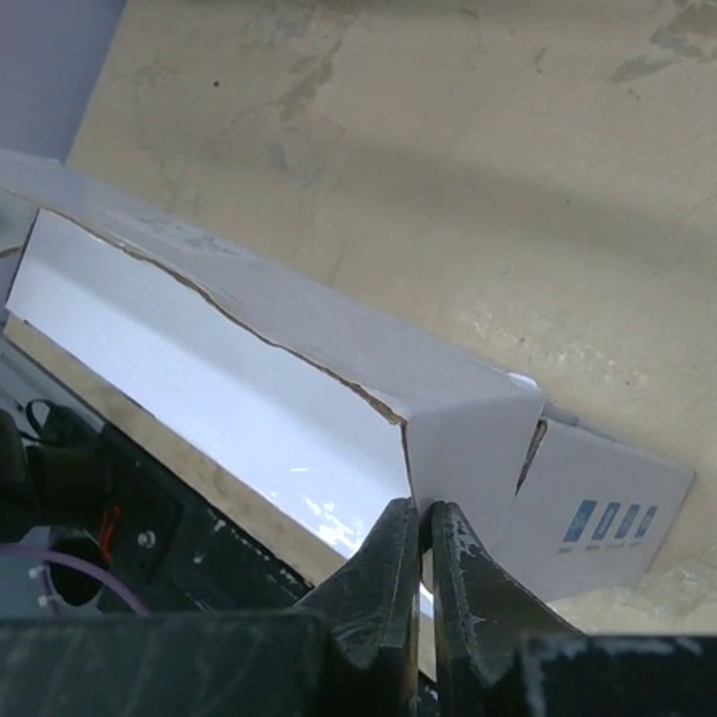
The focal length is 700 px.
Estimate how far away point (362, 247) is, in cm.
48.3
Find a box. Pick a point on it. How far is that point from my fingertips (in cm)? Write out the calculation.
Where the fingertips would meet: at (428, 521), depth ≈ 14.8 cm
Box: at (346, 412), depth ≈ 19.6 cm
Ahead = object depth − fingertip depth = 19.6 − 14.8 = 4.8 cm
Right of the fingertips ≈ -2.4 cm
Down from the fingertips ≈ -2.2 cm
Distance = √(ahead² + right² + down²) = √(4.8² + (-2.4)² + (-2.2)²) = 5.8 cm
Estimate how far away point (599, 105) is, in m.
0.41
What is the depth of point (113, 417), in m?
0.60
